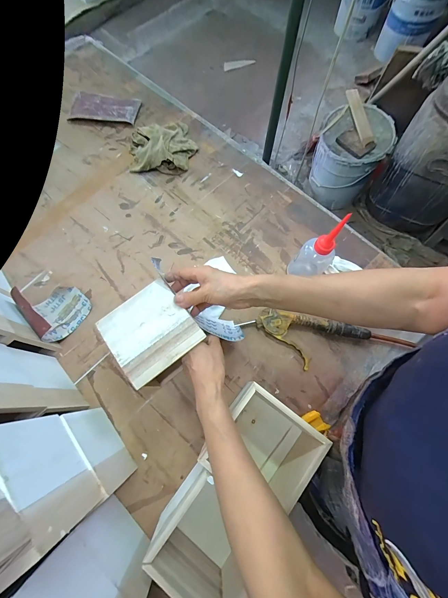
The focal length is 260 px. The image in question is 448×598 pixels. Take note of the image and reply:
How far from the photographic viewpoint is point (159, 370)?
1.147 ft

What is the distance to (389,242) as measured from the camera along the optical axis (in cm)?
131.7

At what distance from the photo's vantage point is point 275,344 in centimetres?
48.7

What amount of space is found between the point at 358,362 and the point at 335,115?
3.779 feet

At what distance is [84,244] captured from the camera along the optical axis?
0.546 m

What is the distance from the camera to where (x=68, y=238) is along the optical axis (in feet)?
1.815

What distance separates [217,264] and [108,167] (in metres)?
0.362

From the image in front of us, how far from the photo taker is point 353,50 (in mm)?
1858

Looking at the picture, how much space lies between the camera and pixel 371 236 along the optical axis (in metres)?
1.358

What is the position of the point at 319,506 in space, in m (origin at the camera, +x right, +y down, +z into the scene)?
(0.142, 0.310, 0.395)

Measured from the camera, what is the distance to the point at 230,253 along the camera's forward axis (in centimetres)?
54.5

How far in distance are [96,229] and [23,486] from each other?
0.473 meters

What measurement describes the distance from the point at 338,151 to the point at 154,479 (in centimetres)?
130.0

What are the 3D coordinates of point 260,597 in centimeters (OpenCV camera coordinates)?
(2.6, 21.8, 18.9)

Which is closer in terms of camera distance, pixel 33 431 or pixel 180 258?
pixel 33 431

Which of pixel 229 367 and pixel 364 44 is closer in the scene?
pixel 229 367

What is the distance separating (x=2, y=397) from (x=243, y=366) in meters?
0.342

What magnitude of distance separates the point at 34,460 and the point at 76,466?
0.068 meters

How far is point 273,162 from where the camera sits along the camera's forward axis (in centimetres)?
150.9

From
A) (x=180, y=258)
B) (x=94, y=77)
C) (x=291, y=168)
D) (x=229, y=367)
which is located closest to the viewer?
(x=229, y=367)

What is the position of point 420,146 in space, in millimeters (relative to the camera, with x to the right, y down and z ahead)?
(702, -544, 989)

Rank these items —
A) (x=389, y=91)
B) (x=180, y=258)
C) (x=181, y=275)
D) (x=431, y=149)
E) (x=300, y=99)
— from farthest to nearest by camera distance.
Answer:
1. (x=300, y=99)
2. (x=389, y=91)
3. (x=431, y=149)
4. (x=180, y=258)
5. (x=181, y=275)

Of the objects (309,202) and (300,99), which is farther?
(300,99)
